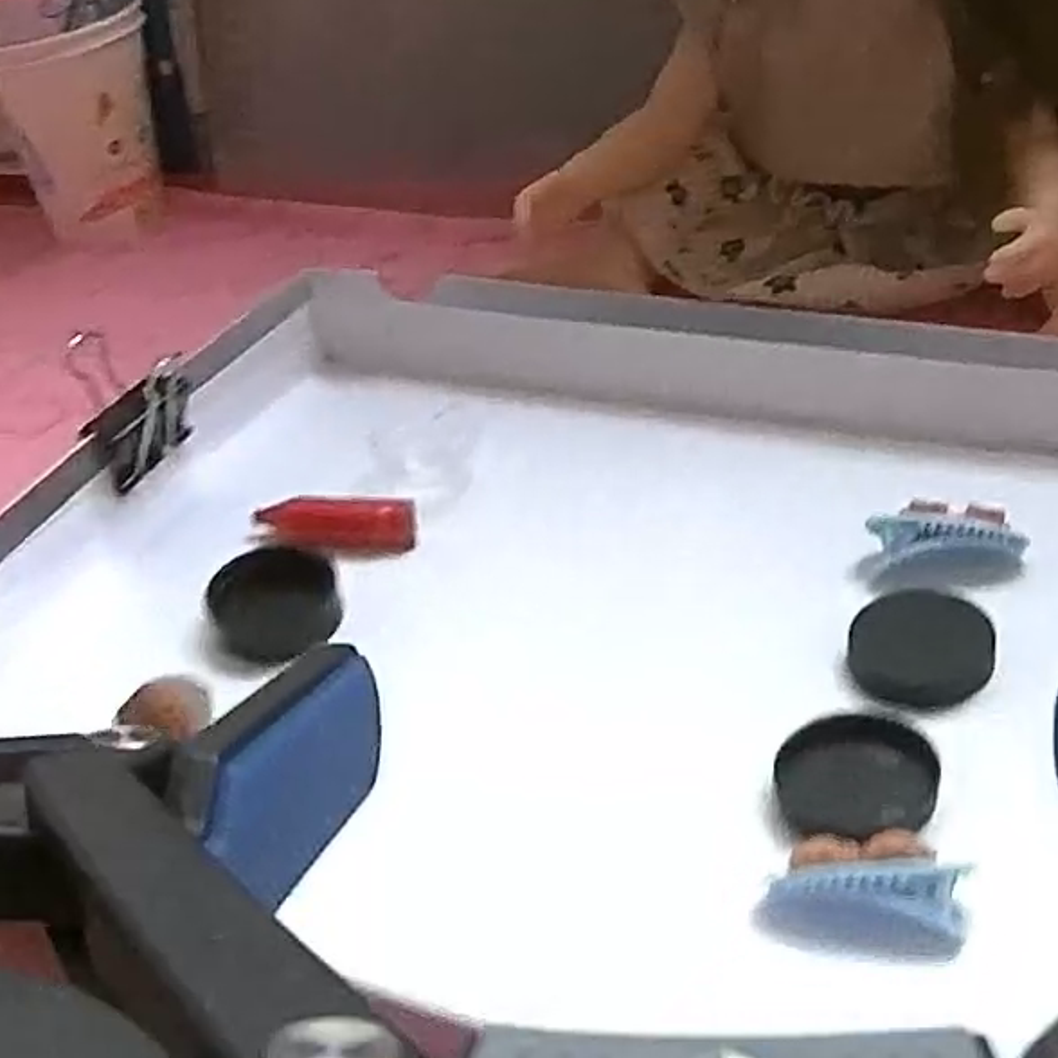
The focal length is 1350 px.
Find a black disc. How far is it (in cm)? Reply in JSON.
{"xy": [920, 648], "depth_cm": 28.7}
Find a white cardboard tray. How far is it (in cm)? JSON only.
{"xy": [600, 641], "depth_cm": 30.7}
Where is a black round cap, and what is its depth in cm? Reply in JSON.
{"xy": [270, 609], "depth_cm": 30.5}
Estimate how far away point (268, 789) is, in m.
0.103
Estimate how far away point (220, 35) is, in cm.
55.0
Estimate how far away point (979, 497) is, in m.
0.345
